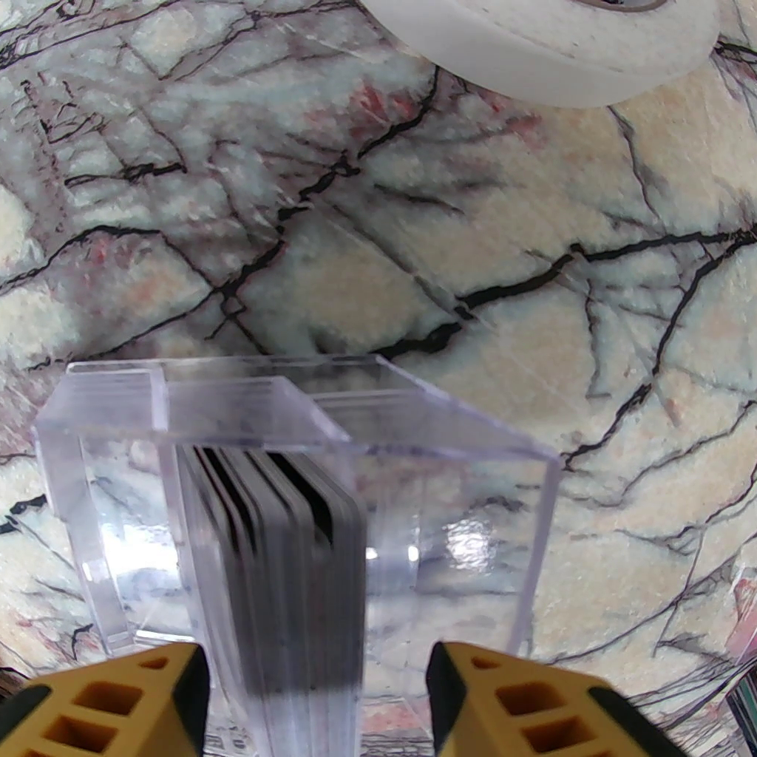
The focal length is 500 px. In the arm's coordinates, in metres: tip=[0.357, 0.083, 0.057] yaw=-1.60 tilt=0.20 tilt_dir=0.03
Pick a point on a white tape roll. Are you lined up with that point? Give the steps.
White tape roll: at (571, 53)
Spot straight below the gripper: (334, 628)
Offset right in the image ≈ 0.054 m
Offset up in the image ≈ 0.119 m
Image right, in the arm's axes = (cos(yaw), sin(yaw)) = (cos(-1.60), sin(-1.60)) = (-0.029, -1.000)
Image up, in the arm's axes = (-sin(yaw), cos(yaw)) = (1.000, -0.029)
Move = offset right * image right + offset up * image up = 0.054 * (-0.029, -1.000) + 0.119 * (1.000, -0.029) = (0.117, -0.057) m
New position = tip + move = (0.357, 0.083) + (0.117, -0.057) = (0.474, 0.026) m
Length of the move = sqrt(0.117^2 + (-0.057)^2) = 0.130 m
Lined up (within 0.02 m)? 0.130 >= 0.02, so no
